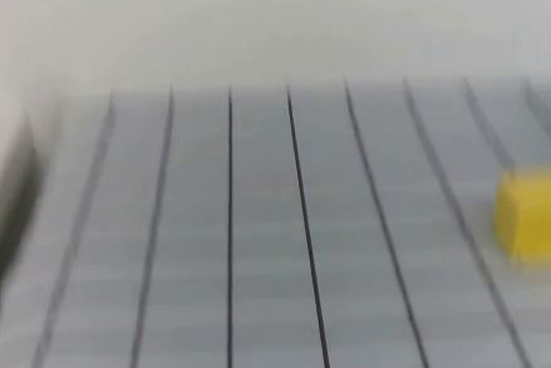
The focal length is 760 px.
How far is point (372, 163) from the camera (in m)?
0.595
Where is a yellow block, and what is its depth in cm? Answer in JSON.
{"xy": [535, 209], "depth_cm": 46.0}
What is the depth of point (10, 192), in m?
0.657
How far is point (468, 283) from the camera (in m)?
0.465
